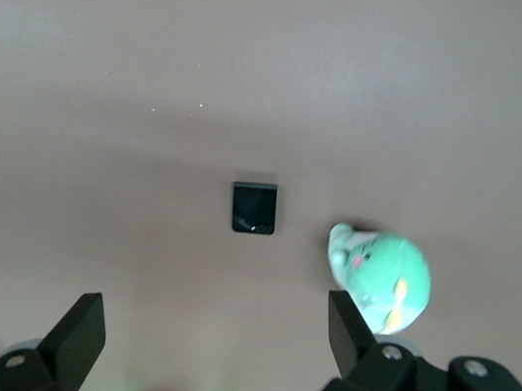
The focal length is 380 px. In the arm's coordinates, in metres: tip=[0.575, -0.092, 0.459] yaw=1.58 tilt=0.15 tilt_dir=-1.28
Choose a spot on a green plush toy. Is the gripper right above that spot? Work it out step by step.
Green plush toy: at (380, 267)
Spot straight below the gripper: (272, 151)
Gap right in the picture ~ 0.140 m
Gap up in the picture ~ -0.118 m
Picture right, in the arm's axes = (cos(yaw), sin(yaw)) = (cos(1.58), sin(1.58)) = (-0.009, 1.000)
Picture up, in the arm's axes = (-sin(yaw), cos(yaw)) = (-1.000, -0.009)
Move = gap right * picture right + gap up * picture up = 0.140 * (-0.009, 1.000) + (-0.118) * (-1.000, -0.009) = (0.117, 0.141) m
Target = tip + move = (0.575, -0.092) + (0.117, 0.141) = (0.692, 0.049) m
Distance to move = sqrt(0.117**2 + 0.141**2) = 0.183 m
Lined up (within 0.02 m)? 0.183 >= 0.02, so no
